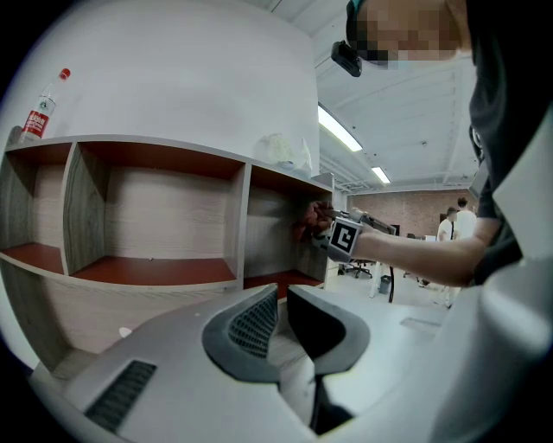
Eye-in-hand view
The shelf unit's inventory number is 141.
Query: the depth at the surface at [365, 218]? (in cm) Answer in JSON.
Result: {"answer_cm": 23.9}
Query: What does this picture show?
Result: A fisheye view past a gripper's dark jaws shows a mostly empty shelf unit against a white wall, with a person in a dark top reaching toward it using a device with a black-and-white marker.
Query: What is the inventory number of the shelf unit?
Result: The shelf unit's inventory number is 141.
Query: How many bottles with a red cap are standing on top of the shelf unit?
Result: One bottle
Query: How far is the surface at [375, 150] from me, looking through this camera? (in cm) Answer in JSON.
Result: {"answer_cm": 228.6}
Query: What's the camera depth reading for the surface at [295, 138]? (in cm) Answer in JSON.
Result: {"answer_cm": 44.3}
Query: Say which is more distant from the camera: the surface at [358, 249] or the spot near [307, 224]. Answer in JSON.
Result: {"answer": "spot near [307, 224]"}
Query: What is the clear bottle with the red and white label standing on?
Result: The top of the shelf unit
